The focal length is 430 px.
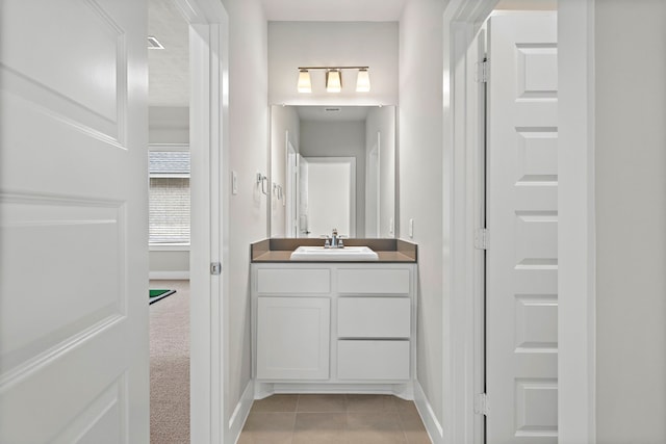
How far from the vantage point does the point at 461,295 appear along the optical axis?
1901mm

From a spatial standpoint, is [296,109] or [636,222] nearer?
[636,222]

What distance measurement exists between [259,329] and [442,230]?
1323 millimetres

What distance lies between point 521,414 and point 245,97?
211 centimetres

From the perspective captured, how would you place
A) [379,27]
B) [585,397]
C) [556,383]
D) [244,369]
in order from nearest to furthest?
[585,397], [556,383], [244,369], [379,27]

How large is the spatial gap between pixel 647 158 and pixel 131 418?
119 centimetres

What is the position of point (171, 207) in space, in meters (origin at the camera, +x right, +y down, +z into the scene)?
(-2.65, -0.24, 7.11)

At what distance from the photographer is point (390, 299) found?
2.70m

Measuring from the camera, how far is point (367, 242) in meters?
3.43

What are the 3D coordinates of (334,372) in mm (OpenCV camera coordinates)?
(10, 941, 2707)

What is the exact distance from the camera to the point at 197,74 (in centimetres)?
192

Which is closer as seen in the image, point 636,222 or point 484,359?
point 636,222

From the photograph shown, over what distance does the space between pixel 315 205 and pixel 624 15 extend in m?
2.80

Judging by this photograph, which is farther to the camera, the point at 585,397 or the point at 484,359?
the point at 484,359

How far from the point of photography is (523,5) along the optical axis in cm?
188

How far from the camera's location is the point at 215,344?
195 centimetres

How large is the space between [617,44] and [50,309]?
1087 mm

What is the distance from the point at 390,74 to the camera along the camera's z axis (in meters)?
3.39

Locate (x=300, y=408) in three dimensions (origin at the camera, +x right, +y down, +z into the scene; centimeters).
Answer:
(-20, 112, 261)

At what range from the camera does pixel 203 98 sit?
75.9 inches

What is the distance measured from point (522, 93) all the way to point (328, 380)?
1.95m

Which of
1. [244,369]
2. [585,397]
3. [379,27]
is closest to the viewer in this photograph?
[585,397]

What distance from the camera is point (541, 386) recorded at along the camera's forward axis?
74.0 inches
